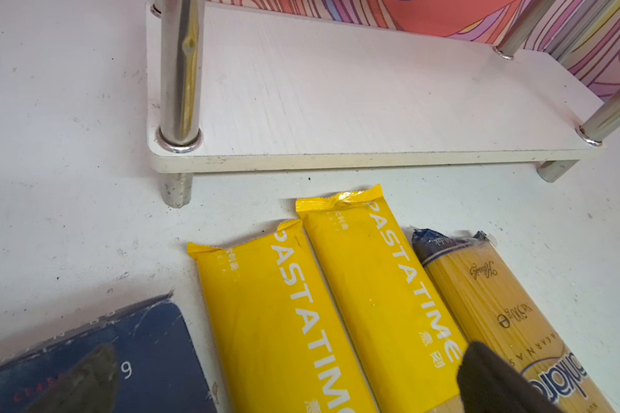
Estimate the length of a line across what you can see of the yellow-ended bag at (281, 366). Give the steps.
Actual span ≈ 8.0 cm
Opposite edges: (227, 382), (350, 346)
Span in the image = √((350 - 227)² + (382 - 346)²) = 128 px
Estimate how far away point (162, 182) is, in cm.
29.3
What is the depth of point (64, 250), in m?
0.24
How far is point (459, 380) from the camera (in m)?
0.10
